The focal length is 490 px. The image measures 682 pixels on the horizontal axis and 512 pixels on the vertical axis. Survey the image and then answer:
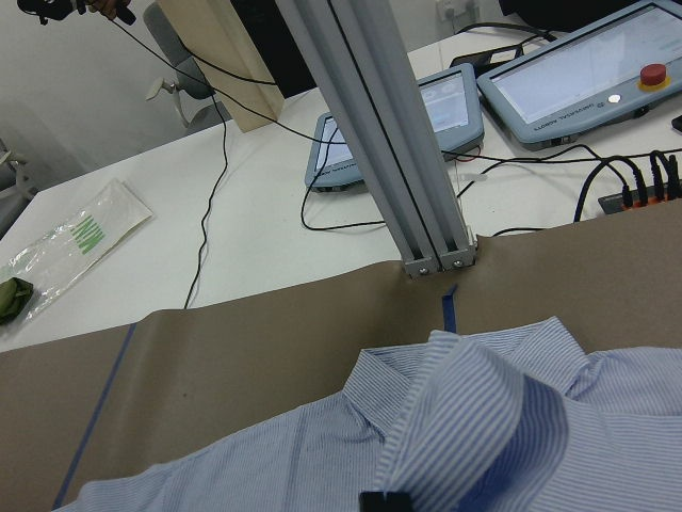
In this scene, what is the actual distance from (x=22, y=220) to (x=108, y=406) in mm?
1019

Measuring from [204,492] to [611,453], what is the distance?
12.35 inches

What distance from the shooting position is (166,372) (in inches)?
21.10

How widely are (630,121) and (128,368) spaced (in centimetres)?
69.8

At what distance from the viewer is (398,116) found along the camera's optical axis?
356 mm

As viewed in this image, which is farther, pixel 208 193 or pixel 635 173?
pixel 208 193

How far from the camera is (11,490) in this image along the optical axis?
1.685ft

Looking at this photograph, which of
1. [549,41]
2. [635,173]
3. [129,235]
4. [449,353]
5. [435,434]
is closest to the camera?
[435,434]

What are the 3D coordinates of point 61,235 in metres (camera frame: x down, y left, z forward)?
(-0.045, 0.656, 1.148)

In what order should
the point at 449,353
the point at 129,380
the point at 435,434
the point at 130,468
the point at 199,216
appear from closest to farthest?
1. the point at 435,434
2. the point at 449,353
3. the point at 130,468
4. the point at 129,380
5. the point at 199,216

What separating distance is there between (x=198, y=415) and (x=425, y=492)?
0.36 m

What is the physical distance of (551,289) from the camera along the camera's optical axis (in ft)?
1.35

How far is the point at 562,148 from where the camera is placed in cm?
66.5

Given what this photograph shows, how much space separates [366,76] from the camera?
335 millimetres

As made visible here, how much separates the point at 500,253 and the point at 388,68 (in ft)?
0.69

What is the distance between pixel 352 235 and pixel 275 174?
0.928 ft

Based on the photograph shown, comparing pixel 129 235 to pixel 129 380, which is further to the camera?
pixel 129 235

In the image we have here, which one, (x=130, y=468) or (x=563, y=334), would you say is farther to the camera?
(x=130, y=468)

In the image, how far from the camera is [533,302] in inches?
16.15

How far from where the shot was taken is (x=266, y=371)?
18.86 inches

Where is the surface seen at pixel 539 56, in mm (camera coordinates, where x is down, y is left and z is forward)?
(-313, -311, 776)

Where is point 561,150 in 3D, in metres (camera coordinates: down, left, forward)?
(-0.139, -0.294, 0.663)

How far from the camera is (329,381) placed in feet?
1.45
